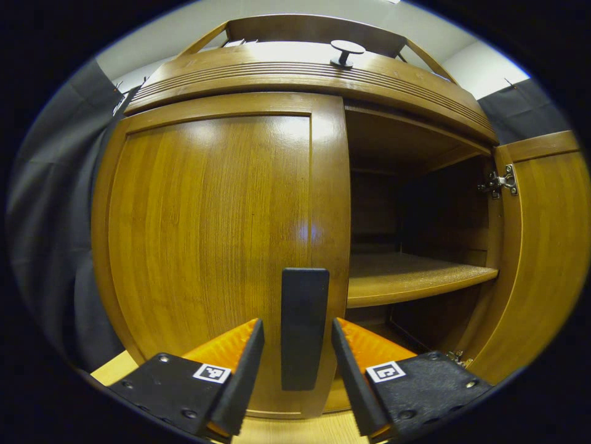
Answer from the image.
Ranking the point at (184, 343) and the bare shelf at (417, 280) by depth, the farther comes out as the bare shelf at (417, 280).
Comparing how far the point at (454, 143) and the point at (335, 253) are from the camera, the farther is the point at (454, 143).
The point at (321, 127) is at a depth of 158 millimeters.
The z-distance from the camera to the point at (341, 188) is 158 millimeters.
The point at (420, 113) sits 166 millimeters from the camera.
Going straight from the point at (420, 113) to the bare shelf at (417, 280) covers 239 millimeters.
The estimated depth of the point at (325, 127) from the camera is 158 millimeters.
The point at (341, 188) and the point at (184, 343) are 232 millimeters apart.
